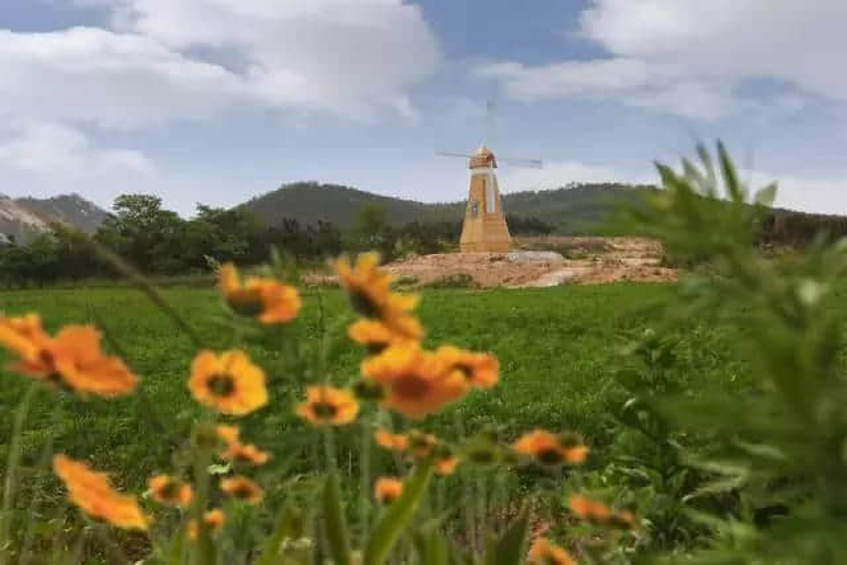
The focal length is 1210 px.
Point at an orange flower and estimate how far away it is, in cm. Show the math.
Position in the image: (414, 380)
Opposite edges: (361, 364), (463, 394)
Apparent span = sqrt((463 - 361)^2 + (394 - 364)^2) = 106 px
Actual span ≈ 5.0 cm
Depth = focal length * actual span / apparent span = 1210 * 5.0 / 106 = 57.1 cm
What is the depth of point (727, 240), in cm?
56.5
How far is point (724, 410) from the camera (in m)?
0.562
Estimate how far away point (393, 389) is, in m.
0.569
